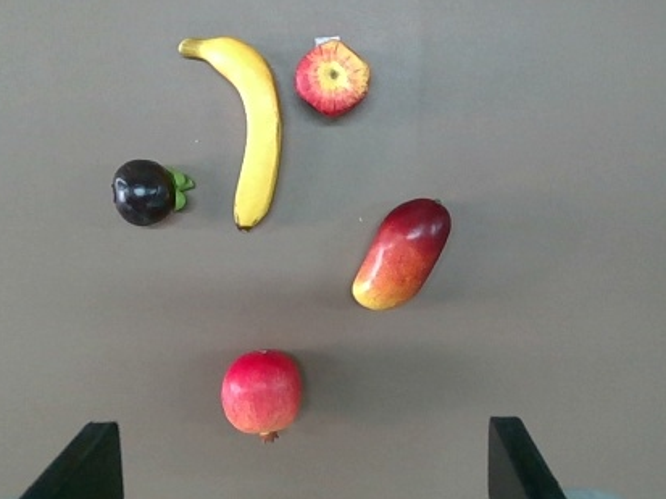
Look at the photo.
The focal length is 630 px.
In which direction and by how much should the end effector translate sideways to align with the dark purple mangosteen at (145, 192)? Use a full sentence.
Lining my fingers up with the dark purple mangosteen at (145, 192) takes a sideways move of 176 millimetres left.
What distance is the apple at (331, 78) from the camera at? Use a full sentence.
The apple at (331, 78) is at a depth of 564 millimetres.
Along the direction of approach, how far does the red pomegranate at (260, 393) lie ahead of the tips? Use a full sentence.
The remaining forward travel before the fingers are even with the red pomegranate at (260, 393) is 402 millimetres.
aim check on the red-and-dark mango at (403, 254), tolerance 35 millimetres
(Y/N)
N
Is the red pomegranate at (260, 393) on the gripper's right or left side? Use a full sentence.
In this image, the red pomegranate at (260, 393) sits on the gripper's left.
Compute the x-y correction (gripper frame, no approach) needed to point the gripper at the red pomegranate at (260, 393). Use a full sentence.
In the tool frame, pointing the fingers straight at the red pomegranate at (260, 393) calls for a shift of 72 millimetres left and 155 millimetres down.
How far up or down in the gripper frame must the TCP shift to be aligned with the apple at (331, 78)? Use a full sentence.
In the gripper frame, the vertical correction needed to align with the apple at (331, 78) is 134 millimetres up.
